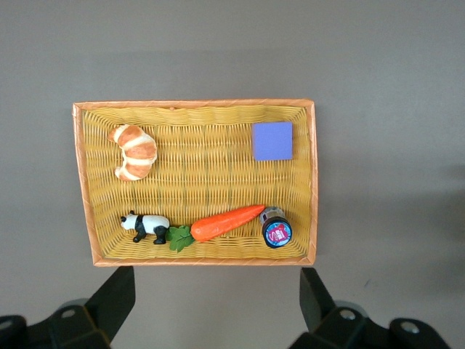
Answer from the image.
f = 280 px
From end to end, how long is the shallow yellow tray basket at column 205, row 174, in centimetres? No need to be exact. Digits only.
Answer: 40
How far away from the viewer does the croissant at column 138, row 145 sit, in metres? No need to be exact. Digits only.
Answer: 0.47
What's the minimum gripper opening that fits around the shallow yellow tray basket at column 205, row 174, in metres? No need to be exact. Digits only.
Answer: 0.28
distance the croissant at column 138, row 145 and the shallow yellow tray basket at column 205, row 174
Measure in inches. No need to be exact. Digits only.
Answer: 5
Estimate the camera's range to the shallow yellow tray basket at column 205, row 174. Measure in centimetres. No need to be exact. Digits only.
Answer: 53
